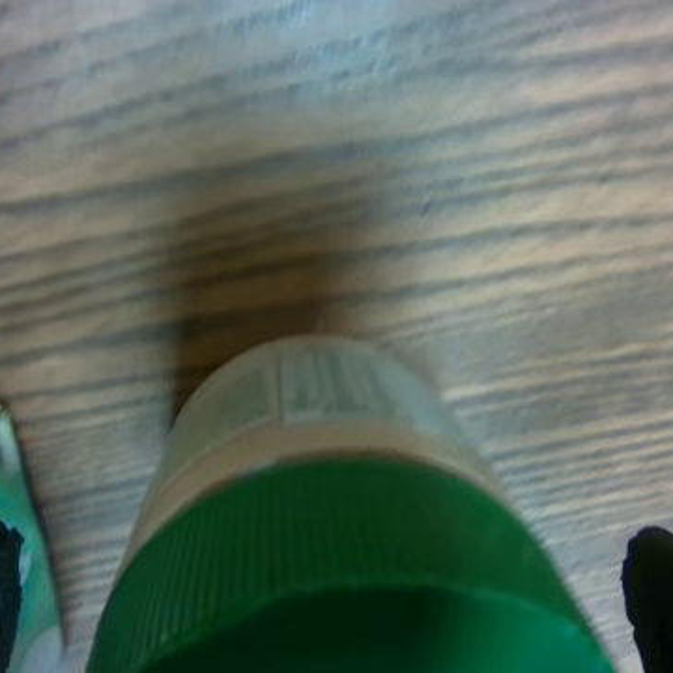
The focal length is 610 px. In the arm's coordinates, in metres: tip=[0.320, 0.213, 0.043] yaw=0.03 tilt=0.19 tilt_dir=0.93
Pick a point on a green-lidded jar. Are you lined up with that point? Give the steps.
Green-lidded jar: pixel (333, 554)
Where the gripper would land: (309, 425)
Offset right in the image ~ -0.002 m
Offset up in the image ~ 0.018 m (as if seen from straight overhead; perspective puts the point's pixel below the landing spot)
Image right, in the arm's axes = (cos(yaw), sin(yaw)) = (cos(0.03), sin(0.03)) = (1.000, 0.030)
Image up, in the arm's axes = (-sin(yaw), cos(yaw)) = (-0.030, 1.000)
Move = offset right * image right + offset up * image up = -0.002 * (1.000, 0.030) + 0.018 * (-0.030, 1.000) = (-0.003, 0.018) m
Goal = tip + move = (0.320, 0.213) + (-0.003, 0.018) = (0.317, 0.231) m
Length of the move = sqrt((-0.003)**2 + 0.018**2) = 0.018 m
Lined up (within 0.02 m)? 0.018 < 0.02, so yes
